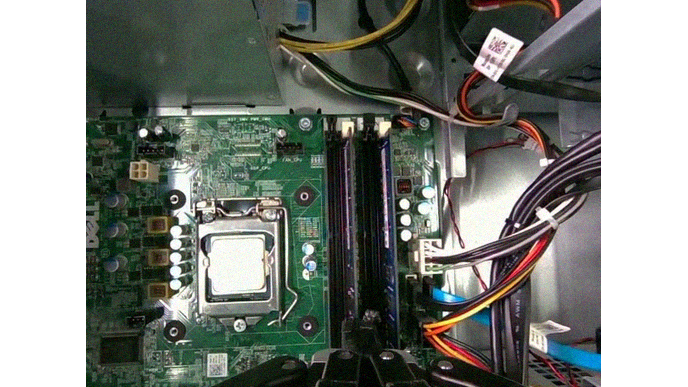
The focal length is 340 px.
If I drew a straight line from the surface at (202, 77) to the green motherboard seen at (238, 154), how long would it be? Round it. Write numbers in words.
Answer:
five centimetres
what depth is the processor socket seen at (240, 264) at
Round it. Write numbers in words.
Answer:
nineteen centimetres
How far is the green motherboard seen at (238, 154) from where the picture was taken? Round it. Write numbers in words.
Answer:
twenty centimetres
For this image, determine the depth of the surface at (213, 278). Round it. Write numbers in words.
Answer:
nineteen centimetres
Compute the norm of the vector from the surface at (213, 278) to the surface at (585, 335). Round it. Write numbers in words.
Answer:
twenty-four centimetres
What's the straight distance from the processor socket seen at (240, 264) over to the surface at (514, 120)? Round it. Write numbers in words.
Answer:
seventeen centimetres
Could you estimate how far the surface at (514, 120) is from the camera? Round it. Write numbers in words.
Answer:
eighteen centimetres
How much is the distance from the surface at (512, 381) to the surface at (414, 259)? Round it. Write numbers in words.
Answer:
nine centimetres
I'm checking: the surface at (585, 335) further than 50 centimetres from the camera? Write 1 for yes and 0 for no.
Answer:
0
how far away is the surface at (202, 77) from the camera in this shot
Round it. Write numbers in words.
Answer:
seventeen centimetres
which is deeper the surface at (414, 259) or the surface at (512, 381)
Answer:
the surface at (414, 259)
